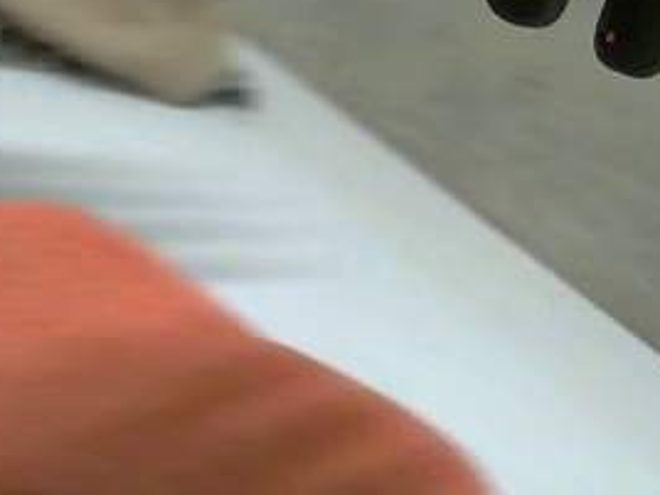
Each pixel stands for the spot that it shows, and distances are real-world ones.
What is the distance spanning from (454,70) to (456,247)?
6.96 inches

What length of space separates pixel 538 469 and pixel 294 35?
517 millimetres

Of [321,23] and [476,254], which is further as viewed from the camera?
[321,23]

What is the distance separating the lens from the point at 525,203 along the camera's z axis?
0.711 metres

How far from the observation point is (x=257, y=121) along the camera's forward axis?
640 millimetres

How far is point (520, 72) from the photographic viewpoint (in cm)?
71.2

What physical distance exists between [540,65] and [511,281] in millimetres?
173

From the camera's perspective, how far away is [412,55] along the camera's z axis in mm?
765

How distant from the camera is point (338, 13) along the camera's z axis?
2.650 feet

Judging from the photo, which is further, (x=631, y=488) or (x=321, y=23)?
(x=321, y=23)

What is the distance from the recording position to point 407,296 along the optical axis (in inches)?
20.00

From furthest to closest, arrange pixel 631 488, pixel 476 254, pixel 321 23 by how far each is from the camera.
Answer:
1. pixel 321 23
2. pixel 476 254
3. pixel 631 488

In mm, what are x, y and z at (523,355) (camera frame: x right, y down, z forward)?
(100, 57, 519)

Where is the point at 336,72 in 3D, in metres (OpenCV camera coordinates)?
(0.003, -0.143, 0.809)

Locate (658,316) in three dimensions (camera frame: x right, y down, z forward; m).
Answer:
(0.213, 0.046, 0.655)

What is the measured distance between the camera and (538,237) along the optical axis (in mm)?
704

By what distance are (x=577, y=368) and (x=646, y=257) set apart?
0.150 metres

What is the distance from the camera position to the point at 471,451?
0.392m

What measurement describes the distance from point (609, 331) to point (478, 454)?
27.5cm

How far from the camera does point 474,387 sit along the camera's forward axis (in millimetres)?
451

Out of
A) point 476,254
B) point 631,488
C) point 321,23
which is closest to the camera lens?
point 631,488

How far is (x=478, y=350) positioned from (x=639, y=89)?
0.264 metres
